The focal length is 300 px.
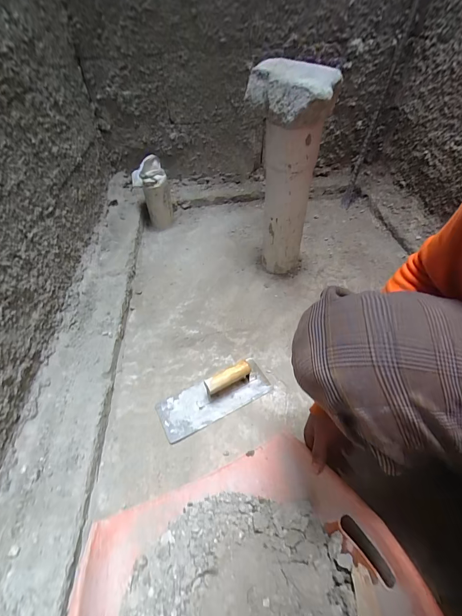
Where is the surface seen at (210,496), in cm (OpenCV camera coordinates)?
(-3.7, 33.1, 52.3)

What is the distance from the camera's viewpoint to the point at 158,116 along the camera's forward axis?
1.143 meters

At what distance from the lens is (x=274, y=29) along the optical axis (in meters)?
1.058

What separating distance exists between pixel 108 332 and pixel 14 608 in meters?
0.477

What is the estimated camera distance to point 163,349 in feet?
2.505

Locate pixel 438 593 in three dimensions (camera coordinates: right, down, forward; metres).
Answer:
(0.314, 0.433, 0.454)

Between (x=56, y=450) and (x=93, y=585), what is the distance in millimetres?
225

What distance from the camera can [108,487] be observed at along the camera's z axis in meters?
0.548

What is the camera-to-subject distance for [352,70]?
113.3 centimetres

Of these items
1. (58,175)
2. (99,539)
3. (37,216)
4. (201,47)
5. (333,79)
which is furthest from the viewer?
(201,47)

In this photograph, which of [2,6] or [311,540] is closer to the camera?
[311,540]

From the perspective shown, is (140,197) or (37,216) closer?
(37,216)

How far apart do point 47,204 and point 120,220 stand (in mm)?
401

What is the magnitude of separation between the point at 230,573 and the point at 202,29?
1.457m

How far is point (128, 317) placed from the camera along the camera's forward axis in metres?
0.853

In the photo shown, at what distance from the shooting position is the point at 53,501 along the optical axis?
19.36 inches

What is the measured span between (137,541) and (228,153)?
51.55 inches

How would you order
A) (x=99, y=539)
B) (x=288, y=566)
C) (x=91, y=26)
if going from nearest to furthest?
(x=288, y=566) < (x=99, y=539) < (x=91, y=26)

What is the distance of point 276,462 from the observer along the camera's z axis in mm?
527

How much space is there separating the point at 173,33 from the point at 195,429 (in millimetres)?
1242

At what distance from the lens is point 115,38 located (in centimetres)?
95.7

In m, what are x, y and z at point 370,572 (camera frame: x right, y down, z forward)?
(0.190, 0.360, 0.407)

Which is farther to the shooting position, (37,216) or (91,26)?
(91,26)
